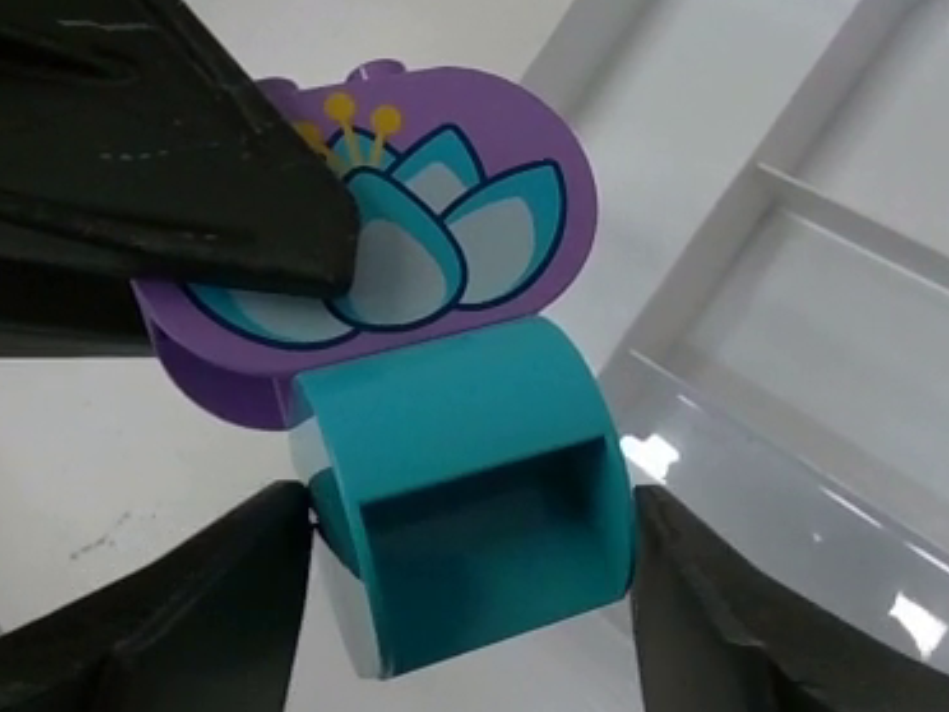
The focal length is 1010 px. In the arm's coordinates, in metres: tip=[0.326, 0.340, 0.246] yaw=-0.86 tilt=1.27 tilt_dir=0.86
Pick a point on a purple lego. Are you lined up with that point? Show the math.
Purple lego: pixel (406, 246)
Where the gripper would land if lowered straight down: (465, 506)
Offset right in the picture ≈ 0.007 m, after correcting for the viewing angle (in raw pixels, the point is left of the landing spot)
Offset up in the picture ≈ 0.027 m
Picture right, in the arm's axes = (cos(yaw), sin(yaw)) = (cos(-0.86), sin(-0.86)) = (0.652, -0.758)
Picture up, in the arm's axes = (-sin(yaw), cos(yaw)) = (0.758, 0.652)
Move = offset right × picture right + offset up × picture up = 0.007 × (0.652, -0.758) + 0.027 × (0.758, 0.652) = (0.025, 0.012) m
Goal = tip + move = (0.326, 0.340) + (0.025, 0.012) = (0.351, 0.352) m
Distance to move = √(0.025² + 0.012²) = 0.028 m
Lined up (within 0.02 m)? 0.028 ≥ 0.02, so no
